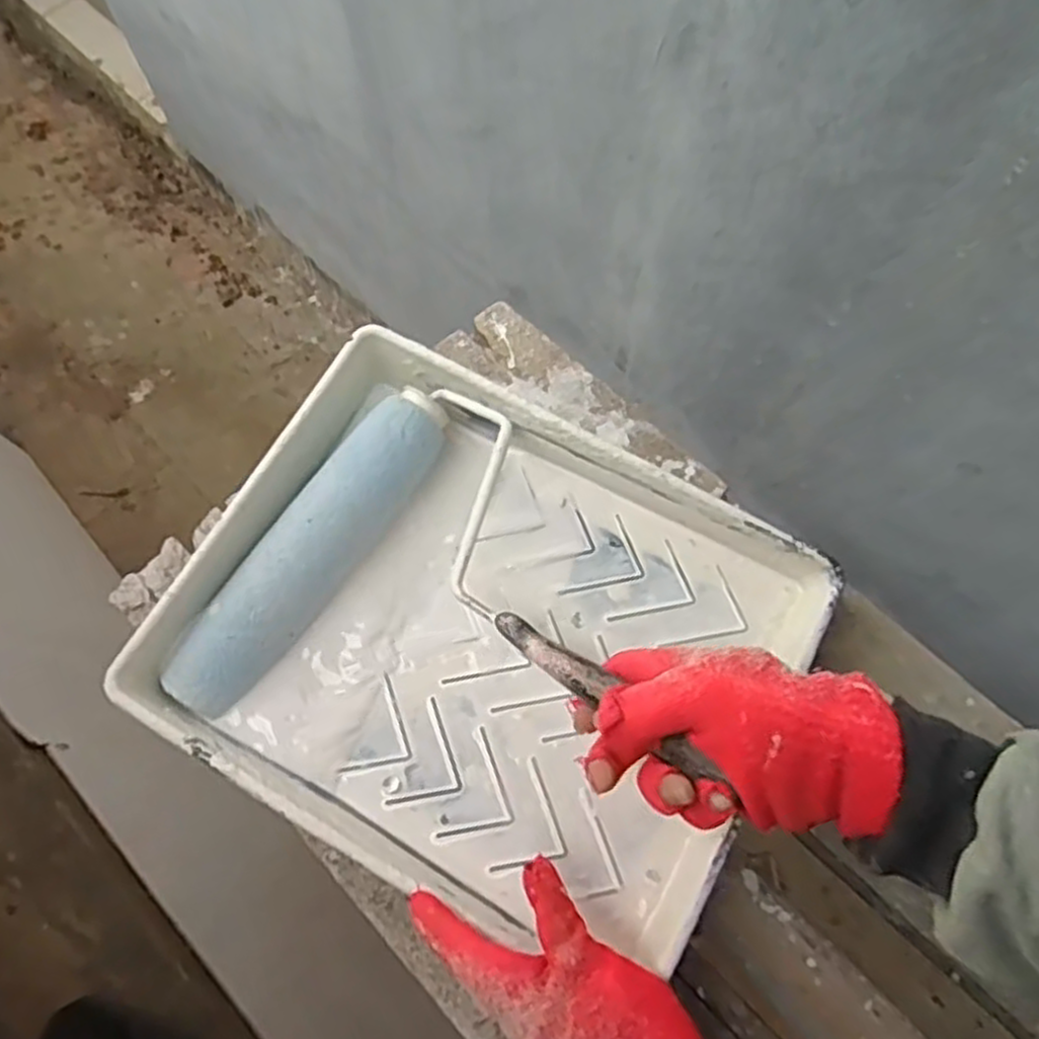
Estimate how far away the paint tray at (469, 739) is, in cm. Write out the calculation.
Endpoints: (182, 568), (728, 850)
Real size ≈ 37.8 cm
Size in the image = √((728 - 182)² + (850 - 568)²) = 615 px
Focal length ≈ 780 px
Distance = focal length · real size / size in the image = 780 · 37.8 / 615 = 47.9 cm
